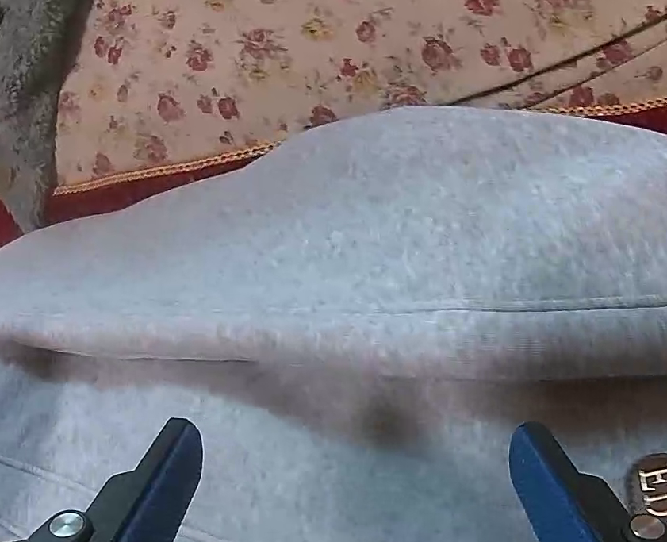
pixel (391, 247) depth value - 22.2 centimeters
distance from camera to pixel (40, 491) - 24.2 centimeters
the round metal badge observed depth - 12.8 centimeters
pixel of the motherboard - Not visible
